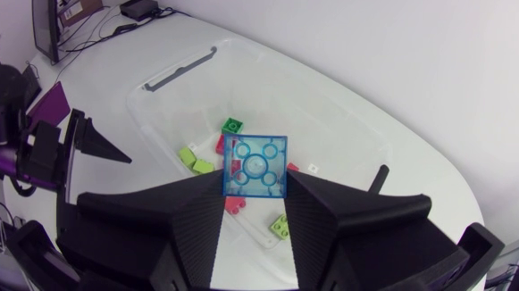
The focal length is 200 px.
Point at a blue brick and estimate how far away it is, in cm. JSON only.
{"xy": [255, 168], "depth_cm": 9.6}
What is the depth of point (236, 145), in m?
0.096
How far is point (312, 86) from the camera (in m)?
0.239
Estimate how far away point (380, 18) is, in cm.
34.2
